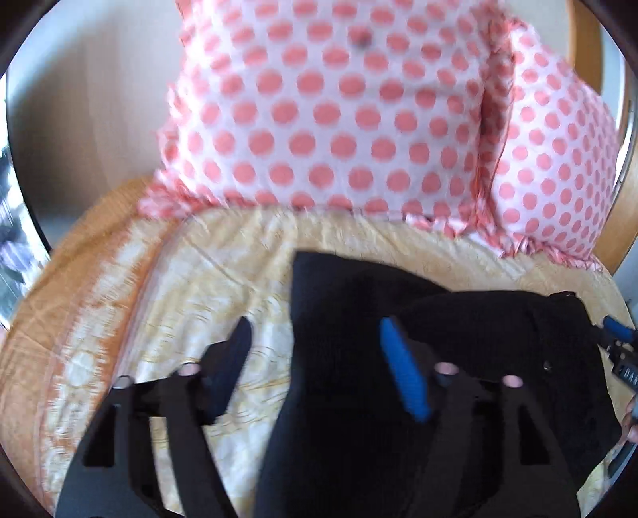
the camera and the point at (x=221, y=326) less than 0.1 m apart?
no
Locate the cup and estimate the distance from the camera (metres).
not visible
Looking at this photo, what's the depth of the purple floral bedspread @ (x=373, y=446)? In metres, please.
purple floral bedspread not found
